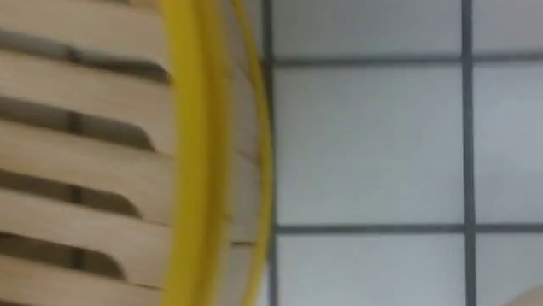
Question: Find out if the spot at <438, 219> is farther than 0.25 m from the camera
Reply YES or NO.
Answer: NO

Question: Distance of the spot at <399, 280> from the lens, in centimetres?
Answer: Depth: 18.0 cm.

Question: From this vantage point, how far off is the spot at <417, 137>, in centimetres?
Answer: Depth: 18.1 cm.

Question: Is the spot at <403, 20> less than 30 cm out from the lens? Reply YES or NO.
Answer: YES

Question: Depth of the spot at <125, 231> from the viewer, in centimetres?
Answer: Close to 16.3 cm.

